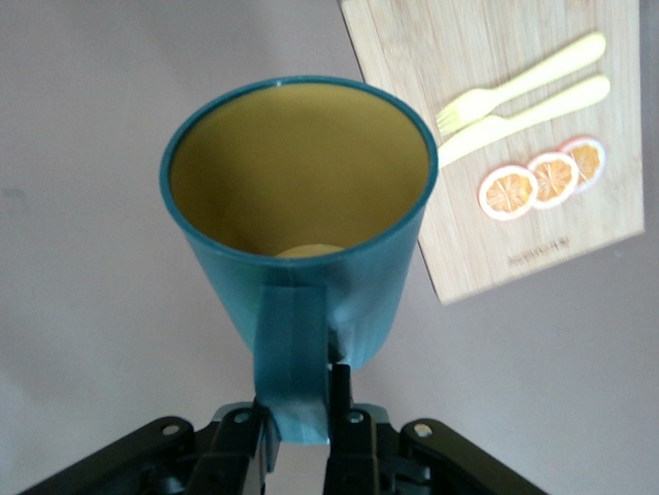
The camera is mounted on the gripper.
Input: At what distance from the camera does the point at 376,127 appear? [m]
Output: 0.135
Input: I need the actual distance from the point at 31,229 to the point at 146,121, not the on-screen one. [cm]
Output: 17.3
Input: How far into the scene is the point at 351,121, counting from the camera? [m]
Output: 0.139
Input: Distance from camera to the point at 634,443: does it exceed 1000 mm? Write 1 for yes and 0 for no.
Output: 0
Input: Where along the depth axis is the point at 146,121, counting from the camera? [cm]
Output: 36.9
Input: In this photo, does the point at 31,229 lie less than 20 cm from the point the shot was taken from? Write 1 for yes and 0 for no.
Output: 0
